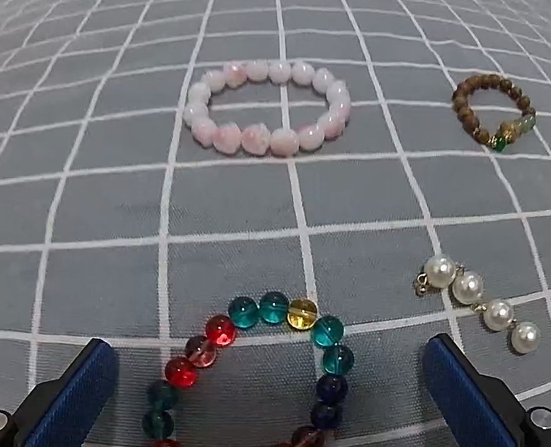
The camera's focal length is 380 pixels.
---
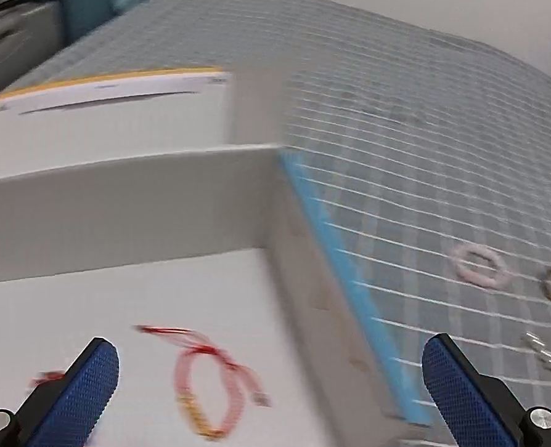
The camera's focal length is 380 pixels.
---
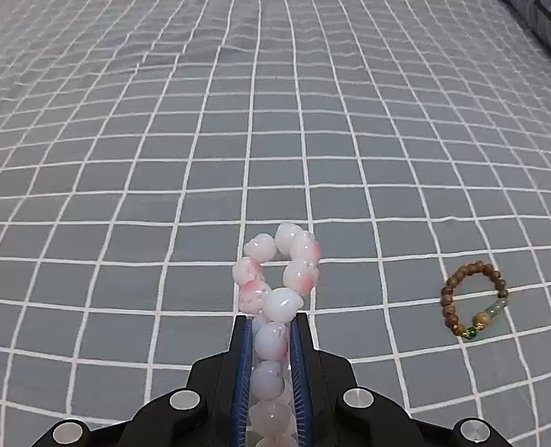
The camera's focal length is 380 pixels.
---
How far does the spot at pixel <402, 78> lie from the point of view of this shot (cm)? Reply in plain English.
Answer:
Estimated at 45.8 cm.
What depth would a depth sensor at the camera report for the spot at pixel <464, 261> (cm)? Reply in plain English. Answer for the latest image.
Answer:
Approximately 26.7 cm.
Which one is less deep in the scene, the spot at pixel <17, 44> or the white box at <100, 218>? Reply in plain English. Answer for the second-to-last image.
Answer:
The white box at <100, 218>, it seems.
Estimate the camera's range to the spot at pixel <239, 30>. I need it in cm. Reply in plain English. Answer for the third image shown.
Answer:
The camera is 50.7 cm from the spot at pixel <239, 30>.
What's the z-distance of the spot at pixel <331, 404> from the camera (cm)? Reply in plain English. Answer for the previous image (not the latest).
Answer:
I'd say 26.3 cm.
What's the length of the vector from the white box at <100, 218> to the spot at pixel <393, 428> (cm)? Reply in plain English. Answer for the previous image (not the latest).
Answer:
Looks like 26.7 cm.
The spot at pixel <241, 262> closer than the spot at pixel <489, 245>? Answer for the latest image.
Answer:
yes
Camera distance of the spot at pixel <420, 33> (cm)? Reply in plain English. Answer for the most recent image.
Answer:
56.2 cm.
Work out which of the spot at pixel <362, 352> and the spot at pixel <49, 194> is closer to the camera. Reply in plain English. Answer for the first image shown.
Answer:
It looks like the spot at pixel <362, 352> is nearer.
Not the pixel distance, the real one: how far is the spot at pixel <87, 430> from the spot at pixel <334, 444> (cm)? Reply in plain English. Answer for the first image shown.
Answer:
Around 7.3 cm, point to point.
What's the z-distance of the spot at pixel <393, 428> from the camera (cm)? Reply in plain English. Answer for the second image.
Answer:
Approximately 17.6 cm.
